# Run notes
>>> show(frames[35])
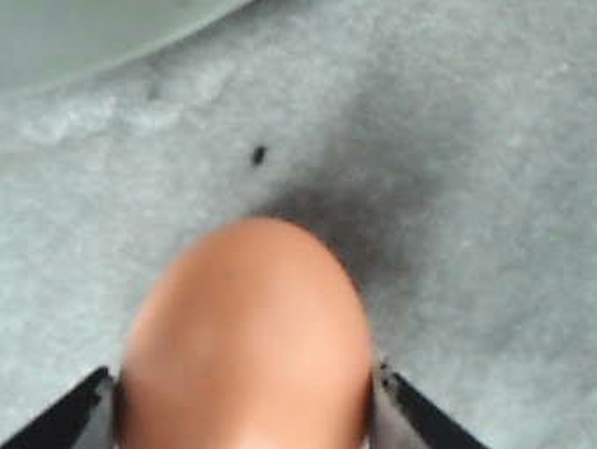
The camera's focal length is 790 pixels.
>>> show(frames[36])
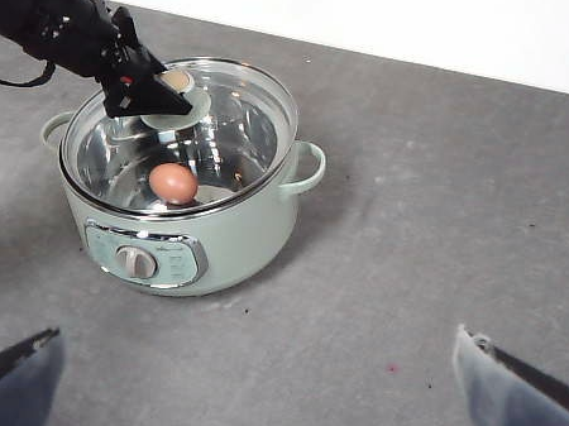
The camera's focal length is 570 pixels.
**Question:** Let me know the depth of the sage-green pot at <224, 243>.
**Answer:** The depth is 534 mm.

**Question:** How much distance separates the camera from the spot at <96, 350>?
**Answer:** Roughly 560 mm.

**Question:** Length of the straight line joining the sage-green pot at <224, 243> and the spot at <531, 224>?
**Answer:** Estimated: 366 mm.

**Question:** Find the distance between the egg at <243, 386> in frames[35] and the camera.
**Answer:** I'd estimate 111 mm.

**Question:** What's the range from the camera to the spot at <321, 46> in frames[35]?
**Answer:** The depth is 152 mm.

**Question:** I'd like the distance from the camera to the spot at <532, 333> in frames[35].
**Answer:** The depth is 152 mm.

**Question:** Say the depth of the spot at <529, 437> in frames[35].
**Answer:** Estimated at 153 mm.

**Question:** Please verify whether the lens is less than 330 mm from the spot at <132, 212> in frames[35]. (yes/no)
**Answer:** yes

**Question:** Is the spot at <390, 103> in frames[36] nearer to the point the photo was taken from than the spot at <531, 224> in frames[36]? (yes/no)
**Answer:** no

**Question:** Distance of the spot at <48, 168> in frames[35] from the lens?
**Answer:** It's 156 mm away.

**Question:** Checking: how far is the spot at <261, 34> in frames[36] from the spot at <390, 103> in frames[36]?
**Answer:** Close to 275 mm.

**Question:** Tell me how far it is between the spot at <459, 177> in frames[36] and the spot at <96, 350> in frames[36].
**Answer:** It's about 472 mm.

